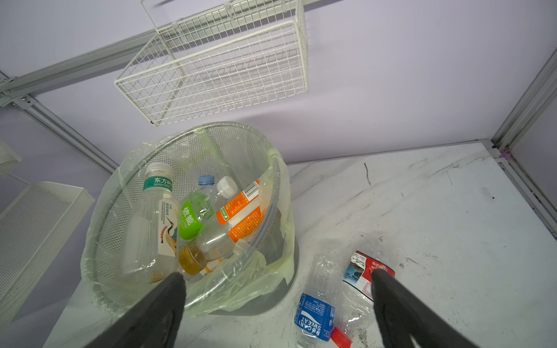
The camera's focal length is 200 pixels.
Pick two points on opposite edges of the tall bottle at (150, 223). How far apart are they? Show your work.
True size ≈ 16.5 cm
Edges: (148, 282), (153, 163)
Size in the image = √((153 − 148)² + (282 − 163)²) = 119 px
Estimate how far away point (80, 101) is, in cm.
52.2
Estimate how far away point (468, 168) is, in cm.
46.1
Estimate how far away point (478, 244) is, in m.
0.373
